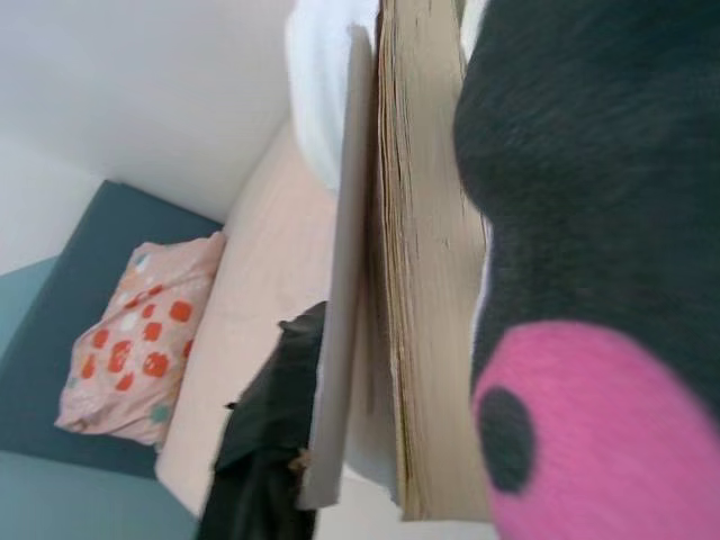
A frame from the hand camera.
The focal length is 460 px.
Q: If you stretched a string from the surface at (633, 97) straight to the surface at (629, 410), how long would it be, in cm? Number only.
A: 4
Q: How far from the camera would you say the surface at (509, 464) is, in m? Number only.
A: 0.07
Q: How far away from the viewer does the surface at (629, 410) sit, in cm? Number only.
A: 6
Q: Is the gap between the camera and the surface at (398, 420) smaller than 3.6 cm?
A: No.
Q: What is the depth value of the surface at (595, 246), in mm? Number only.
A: 65
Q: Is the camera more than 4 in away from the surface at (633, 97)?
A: No.
